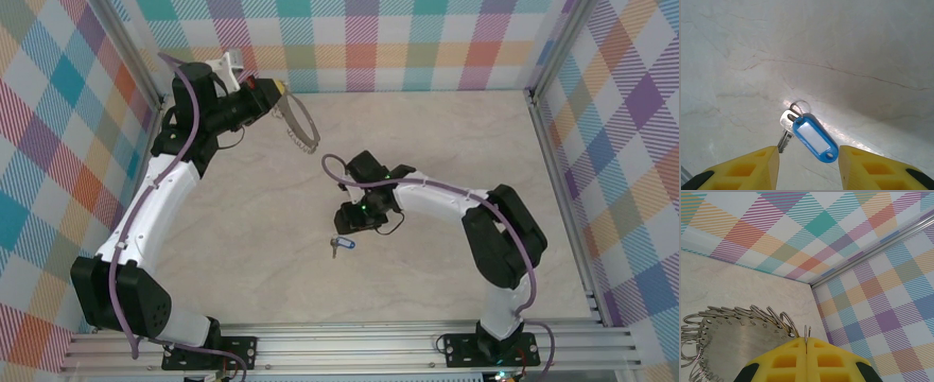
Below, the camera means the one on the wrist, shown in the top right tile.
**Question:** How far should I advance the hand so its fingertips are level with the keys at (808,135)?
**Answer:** 4 centimetres

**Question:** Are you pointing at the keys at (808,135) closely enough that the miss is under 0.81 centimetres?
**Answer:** no

